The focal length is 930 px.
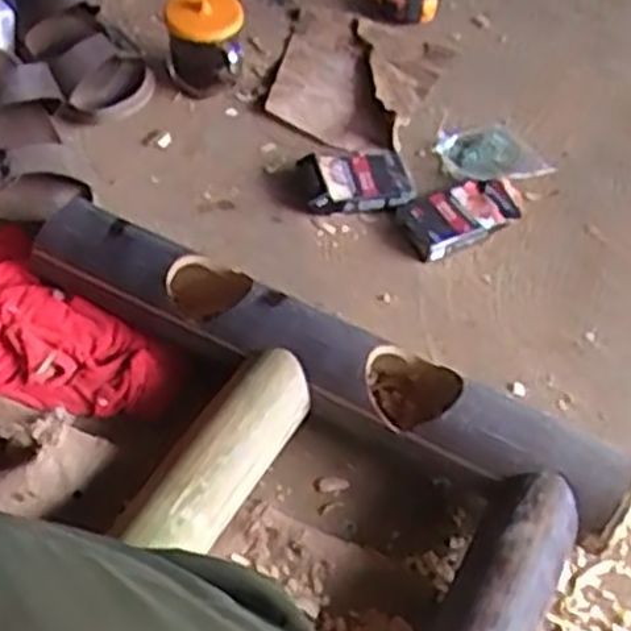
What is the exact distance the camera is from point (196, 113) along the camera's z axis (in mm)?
942

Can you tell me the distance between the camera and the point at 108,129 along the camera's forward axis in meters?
0.90

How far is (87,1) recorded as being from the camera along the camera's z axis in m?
0.96

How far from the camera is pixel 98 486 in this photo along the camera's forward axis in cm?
66.6

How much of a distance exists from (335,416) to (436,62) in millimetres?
474

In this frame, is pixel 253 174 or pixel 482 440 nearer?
pixel 482 440

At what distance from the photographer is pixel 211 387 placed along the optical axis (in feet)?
2.35

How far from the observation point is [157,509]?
0.62 metres

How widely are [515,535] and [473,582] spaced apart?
0.04 metres

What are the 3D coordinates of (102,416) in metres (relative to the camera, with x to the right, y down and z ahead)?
(-0.163, 0.078, 0.714)

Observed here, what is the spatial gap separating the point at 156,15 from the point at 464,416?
1.941 ft

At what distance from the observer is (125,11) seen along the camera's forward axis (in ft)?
3.36

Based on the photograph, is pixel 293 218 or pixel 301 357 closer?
pixel 301 357

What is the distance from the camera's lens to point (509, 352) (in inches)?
31.70

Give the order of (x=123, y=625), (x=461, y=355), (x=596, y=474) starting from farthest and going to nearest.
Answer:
(x=461, y=355) → (x=596, y=474) → (x=123, y=625)

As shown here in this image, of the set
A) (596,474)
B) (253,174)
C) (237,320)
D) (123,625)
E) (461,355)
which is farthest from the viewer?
(253,174)

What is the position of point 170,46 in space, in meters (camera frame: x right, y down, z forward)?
(-0.148, -0.274, 0.944)

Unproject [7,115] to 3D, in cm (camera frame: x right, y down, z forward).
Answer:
(-29.2, -19.0, 87.8)

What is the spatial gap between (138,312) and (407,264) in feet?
0.83

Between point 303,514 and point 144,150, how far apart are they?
0.40 meters

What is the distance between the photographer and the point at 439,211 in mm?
865

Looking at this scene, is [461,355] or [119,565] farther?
[461,355]

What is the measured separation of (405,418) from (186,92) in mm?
434
